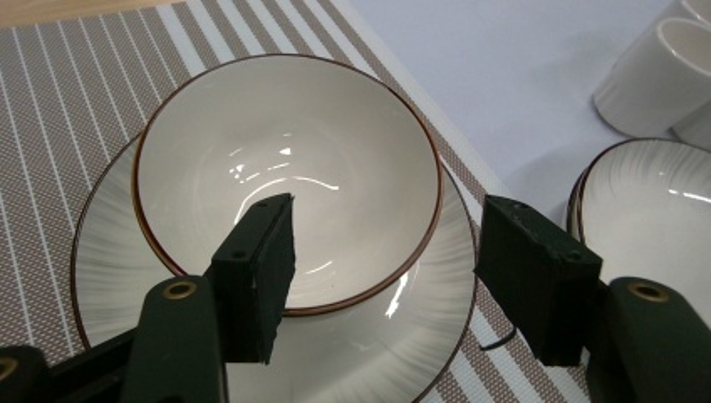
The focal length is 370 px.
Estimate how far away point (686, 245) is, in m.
0.231
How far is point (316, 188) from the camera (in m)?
0.199
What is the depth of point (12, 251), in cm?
17.3
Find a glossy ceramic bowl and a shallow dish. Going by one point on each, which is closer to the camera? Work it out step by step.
Glossy ceramic bowl: pixel (282, 125), depth ≈ 18.8 cm
Shallow dish: pixel (364, 353), depth ≈ 16.8 cm
Depths: 16.8 < 18.8
Answer: shallow dish
